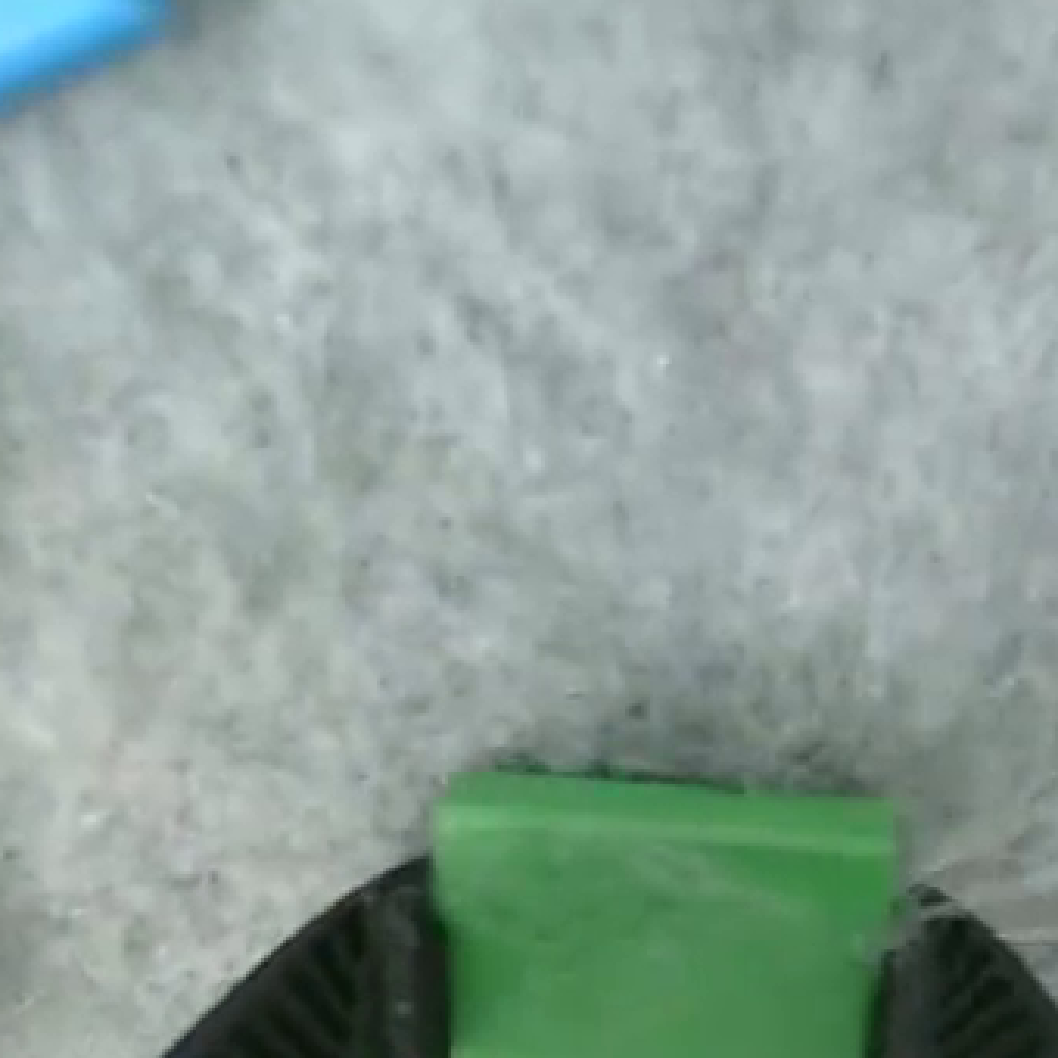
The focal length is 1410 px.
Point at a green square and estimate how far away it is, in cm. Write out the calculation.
Location: (651, 991)
Edges: (451, 975), (876, 1009)
Apparent size = √((876 − 451)² + (1009 − 975)²) = 426 px
Real size ≈ 3.2 cm
Distance from the camera = focal length × real size ÷ apparent size = 1410 × 3.2 ÷ 426 = 10.6 cm
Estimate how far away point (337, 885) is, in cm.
11.5
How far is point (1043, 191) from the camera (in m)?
0.10
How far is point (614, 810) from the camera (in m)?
0.10
